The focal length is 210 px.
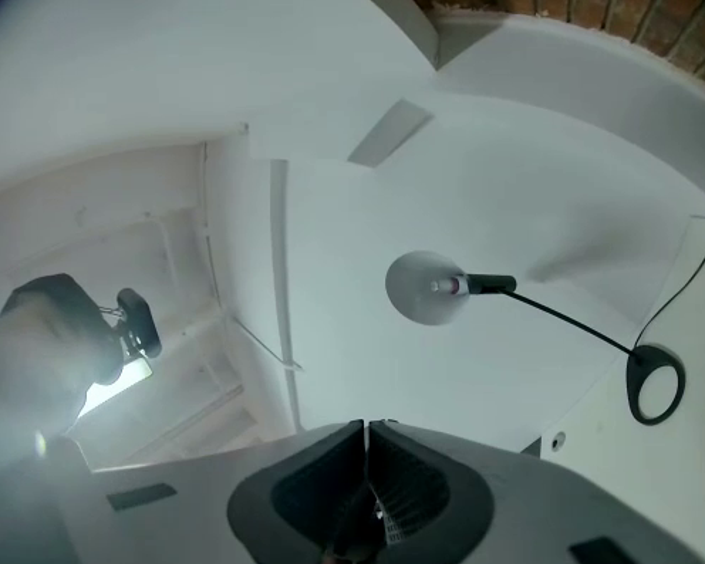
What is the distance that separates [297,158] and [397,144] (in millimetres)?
284

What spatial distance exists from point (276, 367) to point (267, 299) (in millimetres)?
586

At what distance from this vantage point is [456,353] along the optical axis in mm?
600

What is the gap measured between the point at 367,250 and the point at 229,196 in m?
0.935

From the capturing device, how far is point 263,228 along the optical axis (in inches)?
38.59

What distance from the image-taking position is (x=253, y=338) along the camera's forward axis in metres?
1.519

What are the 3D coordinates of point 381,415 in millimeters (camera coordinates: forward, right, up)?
(933, 139, -663)

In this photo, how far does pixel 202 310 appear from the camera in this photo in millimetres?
1753

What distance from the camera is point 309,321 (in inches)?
42.03

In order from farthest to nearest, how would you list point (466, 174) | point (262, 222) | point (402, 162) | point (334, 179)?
point (262, 222) > point (334, 179) > point (402, 162) > point (466, 174)

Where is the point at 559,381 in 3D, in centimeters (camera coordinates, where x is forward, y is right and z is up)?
(40.1, 57.6, -25.5)

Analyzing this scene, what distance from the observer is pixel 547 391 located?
1.394 ft

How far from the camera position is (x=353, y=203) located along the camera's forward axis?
2.315 ft

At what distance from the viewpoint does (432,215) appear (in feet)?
1.810

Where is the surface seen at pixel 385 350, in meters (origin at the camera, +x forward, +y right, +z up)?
(0.790, 0.128, -0.262)

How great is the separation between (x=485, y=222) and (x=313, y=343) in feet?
3.132

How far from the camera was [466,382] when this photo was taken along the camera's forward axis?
597 mm

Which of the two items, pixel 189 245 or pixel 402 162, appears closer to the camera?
pixel 402 162

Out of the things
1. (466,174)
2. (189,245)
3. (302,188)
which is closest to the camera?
(466,174)

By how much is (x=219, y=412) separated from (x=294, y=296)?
270.4cm

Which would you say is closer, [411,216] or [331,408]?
[411,216]

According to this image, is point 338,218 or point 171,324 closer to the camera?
point 338,218

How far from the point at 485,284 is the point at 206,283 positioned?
2039mm
